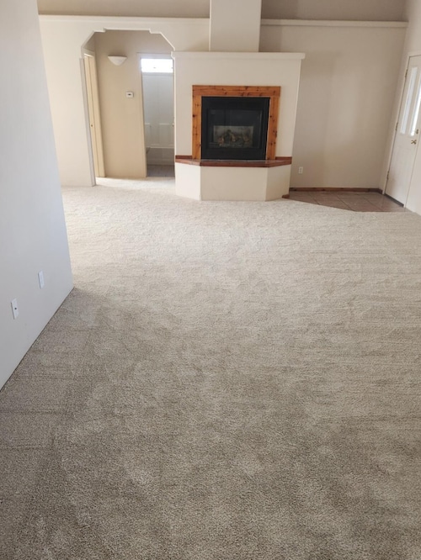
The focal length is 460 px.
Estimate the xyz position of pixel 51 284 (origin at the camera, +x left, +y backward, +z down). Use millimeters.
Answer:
(1137, -3314, 37)

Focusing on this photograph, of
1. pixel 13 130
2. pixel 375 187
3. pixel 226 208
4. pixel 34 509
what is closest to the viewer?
pixel 34 509

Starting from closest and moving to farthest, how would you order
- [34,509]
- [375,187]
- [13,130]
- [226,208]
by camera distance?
1. [34,509]
2. [13,130]
3. [226,208]
4. [375,187]

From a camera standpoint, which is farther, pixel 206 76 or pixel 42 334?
pixel 206 76

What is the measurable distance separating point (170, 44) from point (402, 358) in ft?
21.3

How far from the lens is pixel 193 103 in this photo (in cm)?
663

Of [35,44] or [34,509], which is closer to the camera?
[34,509]

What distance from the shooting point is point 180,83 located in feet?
21.5

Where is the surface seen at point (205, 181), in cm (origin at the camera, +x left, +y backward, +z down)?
(8, -676, -141)

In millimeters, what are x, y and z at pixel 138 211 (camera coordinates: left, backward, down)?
(949, -6167, -895)

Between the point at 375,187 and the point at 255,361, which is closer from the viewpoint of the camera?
the point at 255,361

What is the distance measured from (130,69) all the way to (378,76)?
3.99 m

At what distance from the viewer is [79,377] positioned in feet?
8.57

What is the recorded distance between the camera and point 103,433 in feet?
7.15

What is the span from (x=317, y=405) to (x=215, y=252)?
98.5 inches

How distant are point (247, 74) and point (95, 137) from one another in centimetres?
306

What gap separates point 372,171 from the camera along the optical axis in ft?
25.3

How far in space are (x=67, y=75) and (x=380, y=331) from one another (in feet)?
19.9

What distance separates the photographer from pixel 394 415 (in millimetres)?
2362

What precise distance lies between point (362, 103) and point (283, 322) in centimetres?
532

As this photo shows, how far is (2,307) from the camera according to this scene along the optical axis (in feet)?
8.26

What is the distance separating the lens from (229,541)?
5.42 feet

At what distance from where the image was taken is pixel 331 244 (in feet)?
16.4
